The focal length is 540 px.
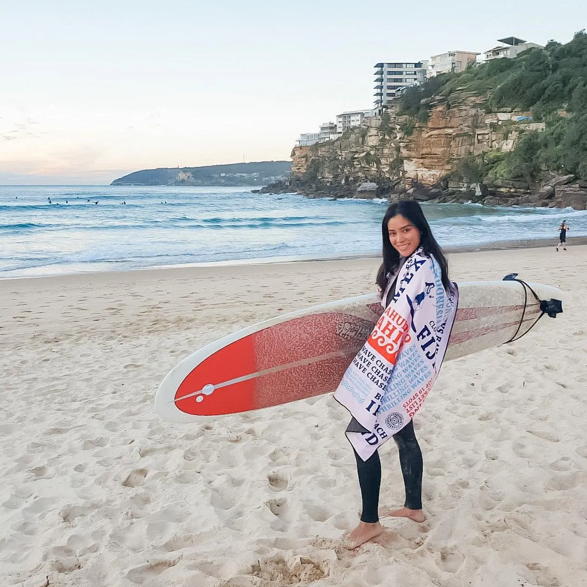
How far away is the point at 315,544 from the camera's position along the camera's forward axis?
235cm

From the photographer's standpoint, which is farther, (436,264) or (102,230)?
(102,230)

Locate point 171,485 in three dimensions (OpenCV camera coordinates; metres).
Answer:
(-0.67, 1.06, 2.91)

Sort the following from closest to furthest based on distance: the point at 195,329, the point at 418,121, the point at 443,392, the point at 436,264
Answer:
1. the point at 436,264
2. the point at 443,392
3. the point at 195,329
4. the point at 418,121

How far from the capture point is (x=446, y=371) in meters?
4.56

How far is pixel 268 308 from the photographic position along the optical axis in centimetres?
791

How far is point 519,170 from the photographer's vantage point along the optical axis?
40559 millimetres

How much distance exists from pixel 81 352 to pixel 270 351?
12.1 feet

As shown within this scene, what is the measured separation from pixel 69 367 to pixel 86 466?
2.22m

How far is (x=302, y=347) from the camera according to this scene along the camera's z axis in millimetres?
2650

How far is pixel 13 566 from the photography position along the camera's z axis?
2217mm

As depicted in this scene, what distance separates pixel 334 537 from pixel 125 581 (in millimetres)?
910

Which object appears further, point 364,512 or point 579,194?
point 579,194

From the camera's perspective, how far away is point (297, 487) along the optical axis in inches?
113

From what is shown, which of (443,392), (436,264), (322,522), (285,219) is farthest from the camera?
(285,219)

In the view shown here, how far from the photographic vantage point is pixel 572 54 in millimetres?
47152

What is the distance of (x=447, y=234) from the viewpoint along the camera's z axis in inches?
876

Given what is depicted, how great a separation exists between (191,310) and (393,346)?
620 cm

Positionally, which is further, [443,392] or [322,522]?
[443,392]

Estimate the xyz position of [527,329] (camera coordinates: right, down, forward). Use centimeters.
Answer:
(129, 20, 299)

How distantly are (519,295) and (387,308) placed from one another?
1.17 m

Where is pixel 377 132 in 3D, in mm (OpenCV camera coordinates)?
(8938, -17189, 58065)

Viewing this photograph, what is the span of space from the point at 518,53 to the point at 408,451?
7765 cm
